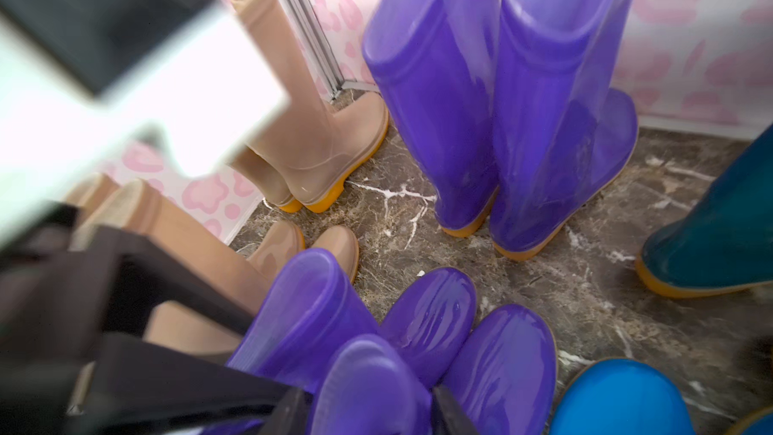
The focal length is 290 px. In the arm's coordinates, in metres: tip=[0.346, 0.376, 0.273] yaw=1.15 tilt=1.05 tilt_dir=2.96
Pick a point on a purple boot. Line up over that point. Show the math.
Purple boot: pixel (573, 16)
Going straight down, the gripper lands at: (459, 419)
Error right in the picture ≈ 0.101 m
Error up in the picture ≈ 0.136 m
Picture right, in the arm's axes = (cos(yaw), sin(yaw)) = (cos(1.15), sin(1.15)) = (0.408, 0.913)
Picture up, in the arm's axes = (-sin(yaw), cos(yaw)) = (-0.913, 0.408)
Move = error right × picture right + error up × picture up = 0.101 × (0.408, 0.913) + 0.136 × (-0.913, 0.408) = (-0.083, 0.148) m
New position = tip + move = (0.346, 0.376) + (-0.083, 0.148) = (0.263, 0.524) m
Length of the move = √((-0.083)² + 0.148²) = 0.170 m
Lined up before moving (within 0.02 m)? 0.170 ≥ 0.02, so no
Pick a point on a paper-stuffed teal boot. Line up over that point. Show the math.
Paper-stuffed teal boot: pixel (698, 265)
Going straight down, the gripper lands at: (459, 419)
Error right in the picture ≈ 0.210 m
Error up in the picture ≈ 0.099 m
Picture right, in the arm's axes = (cos(yaw), sin(yaw)) = (cos(1.15), sin(1.15)) = (0.408, 0.913)
Picture up, in the arm's axes = (-sin(yaw), cos(yaw)) = (-0.913, 0.408)
Move = error right × picture right + error up × picture up = 0.210 × (0.408, 0.913) + 0.099 × (-0.913, 0.408) = (-0.005, 0.232) m
New position = tip + move = (0.346, 0.376) + (-0.005, 0.232) = (0.341, 0.608) m
Length of the move = √((-0.005)² + 0.232²) = 0.232 m
Lined up before moving (within 0.02 m)? 0.232 ≥ 0.02, so no
